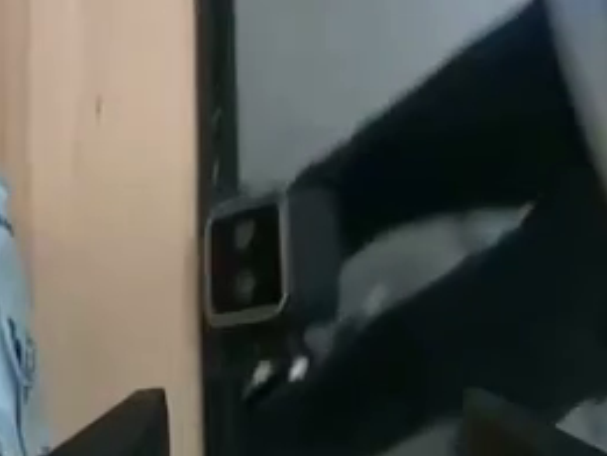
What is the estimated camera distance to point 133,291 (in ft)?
1.152

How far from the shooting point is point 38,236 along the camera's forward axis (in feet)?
1.068

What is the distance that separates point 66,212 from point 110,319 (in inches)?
2.08

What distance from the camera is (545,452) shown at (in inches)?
3.27

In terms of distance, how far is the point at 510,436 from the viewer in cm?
8.8

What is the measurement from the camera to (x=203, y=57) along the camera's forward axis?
0.427 m

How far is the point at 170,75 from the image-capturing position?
413 mm

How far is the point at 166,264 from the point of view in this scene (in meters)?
0.370

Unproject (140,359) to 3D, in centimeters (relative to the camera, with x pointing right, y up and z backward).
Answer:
(-7.6, -6.1, -34.2)

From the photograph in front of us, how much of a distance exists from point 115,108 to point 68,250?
0.084 metres

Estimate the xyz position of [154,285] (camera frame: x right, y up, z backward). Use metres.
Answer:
(-0.073, -0.028, -0.361)

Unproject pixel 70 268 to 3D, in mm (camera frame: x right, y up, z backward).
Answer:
(-105, -18, -332)

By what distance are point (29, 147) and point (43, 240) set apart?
4.4cm

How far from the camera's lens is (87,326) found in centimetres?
32.8

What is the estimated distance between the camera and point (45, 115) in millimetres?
348
